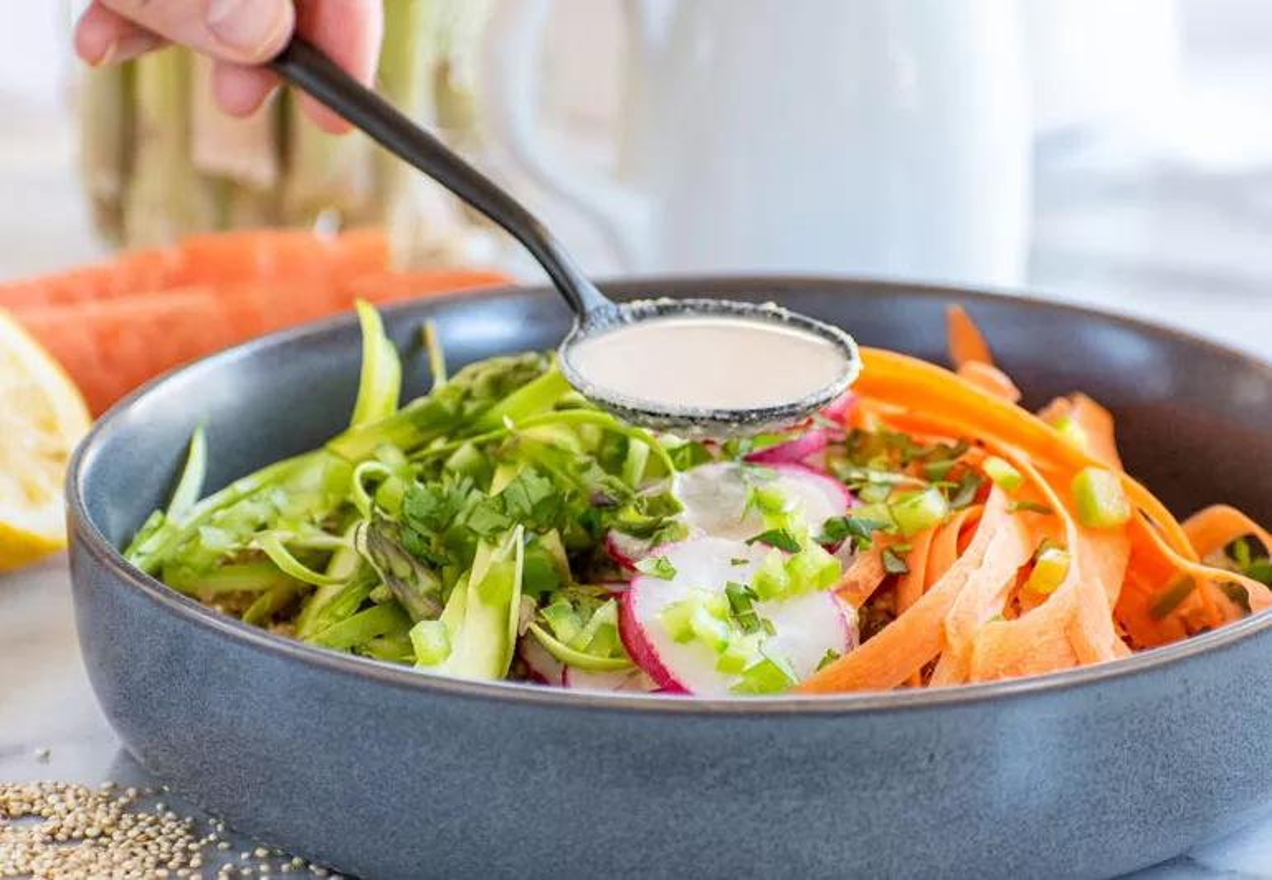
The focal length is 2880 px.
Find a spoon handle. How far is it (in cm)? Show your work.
Pixel: (435, 162)
Endpoints: (283, 50), (607, 301)
Size in the image = √((607 − 283)² + (301 − 50)²) = 410 px
Real size ≈ 6.5 cm
Depth = focal length × real size / size in the image = 2880 × 6.5 / 410 = 45.7 cm
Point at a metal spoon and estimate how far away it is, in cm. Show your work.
Pixel: (564, 266)
Endpoints: (276, 58), (797, 420)
Size in the image = √((797 − 276)² + (420 − 58)²) = 634 px
Real size ≈ 10.1 cm
Depth = focal length × real size / size in the image = 2880 × 10.1 / 634 = 45.9 cm
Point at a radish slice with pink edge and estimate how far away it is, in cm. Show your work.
Pixel: (712, 575)
Endpoints: (620, 613), (856, 624)
Size in the image = √((856 − 620)² + (624 − 613)²) = 236 px
Real size ≈ 3.2 cm
Depth = focal length × real size / size in the image = 2880 × 3.2 / 236 = 39.1 cm
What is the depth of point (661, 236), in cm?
56.9
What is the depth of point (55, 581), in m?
0.48
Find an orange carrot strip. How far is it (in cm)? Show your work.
Pixel: (990, 421)
Endpoints: (861, 355), (1191, 547)
Size in the image = √((1191 − 861)² + (547 − 355)²) = 382 px
Real size ≈ 6.0 cm
Depth = focal length × real size / size in the image = 2880 × 6.0 / 382 = 45.2 cm
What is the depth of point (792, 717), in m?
0.34
